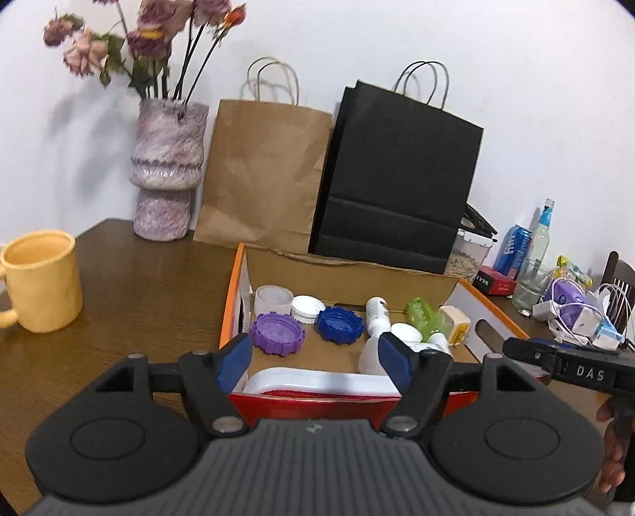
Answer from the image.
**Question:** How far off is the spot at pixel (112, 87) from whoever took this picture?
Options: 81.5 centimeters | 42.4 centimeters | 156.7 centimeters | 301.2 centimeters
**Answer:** 42.4 centimeters

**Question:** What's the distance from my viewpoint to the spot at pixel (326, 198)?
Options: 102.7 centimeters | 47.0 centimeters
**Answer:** 47.0 centimeters

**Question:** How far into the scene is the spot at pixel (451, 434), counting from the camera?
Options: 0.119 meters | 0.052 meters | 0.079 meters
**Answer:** 0.052 meters

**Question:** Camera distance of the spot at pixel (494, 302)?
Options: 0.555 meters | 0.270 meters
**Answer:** 0.555 meters

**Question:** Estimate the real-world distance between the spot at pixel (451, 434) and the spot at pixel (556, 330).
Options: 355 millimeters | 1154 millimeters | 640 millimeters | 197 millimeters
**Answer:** 640 millimeters

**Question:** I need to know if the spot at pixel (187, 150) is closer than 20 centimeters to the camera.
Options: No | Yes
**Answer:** No

